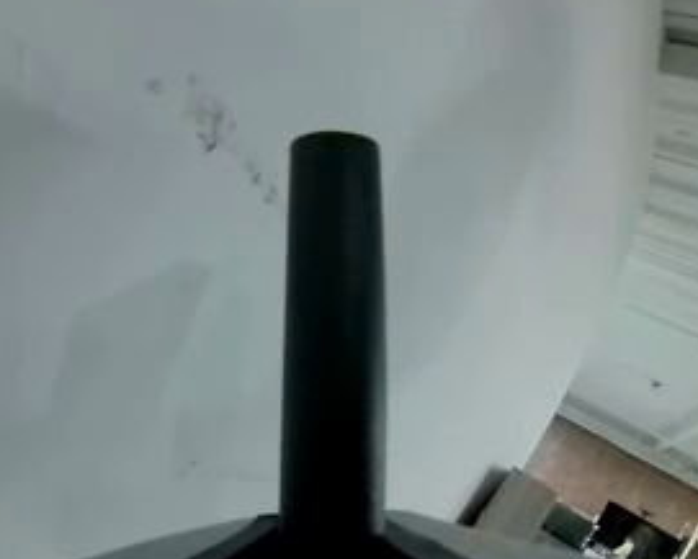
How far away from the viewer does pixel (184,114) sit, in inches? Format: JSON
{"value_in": 5.5}
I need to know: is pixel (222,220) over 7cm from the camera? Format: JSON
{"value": true}
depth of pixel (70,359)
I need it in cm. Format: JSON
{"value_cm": 13.0}
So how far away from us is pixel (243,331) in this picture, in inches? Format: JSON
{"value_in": 7.6}
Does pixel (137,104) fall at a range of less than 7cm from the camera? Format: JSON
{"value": false}
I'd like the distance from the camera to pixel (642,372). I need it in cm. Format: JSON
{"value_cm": 359.5}
